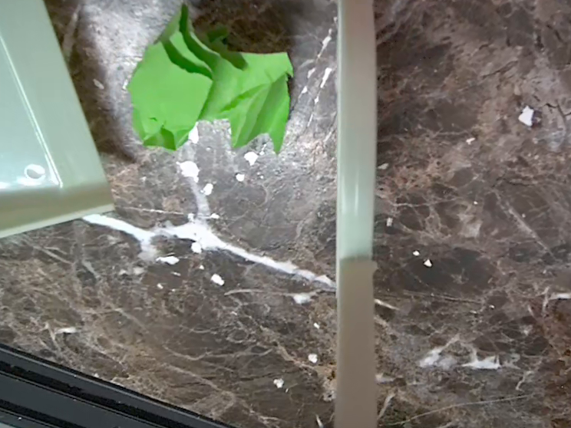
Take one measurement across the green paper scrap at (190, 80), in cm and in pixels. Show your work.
True size ~ 5.4 cm
Endpoints: (134, 71), (289, 96)
Apparent size = sqrt((289 - 134)**2 + (96 - 71)**2) = 157 px
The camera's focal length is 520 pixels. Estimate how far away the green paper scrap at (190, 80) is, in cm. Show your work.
Distance from the camera = focal length * true size / apparent size = 520 * 5.4 / 157 = 17.9 cm
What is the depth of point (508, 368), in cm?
27.7
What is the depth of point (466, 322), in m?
0.262
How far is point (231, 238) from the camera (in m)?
0.239
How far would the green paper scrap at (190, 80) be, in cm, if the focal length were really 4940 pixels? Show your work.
Distance from the camera = focal length * true size / apparent size = 4940 * 5.4 / 157 = 169.9 cm
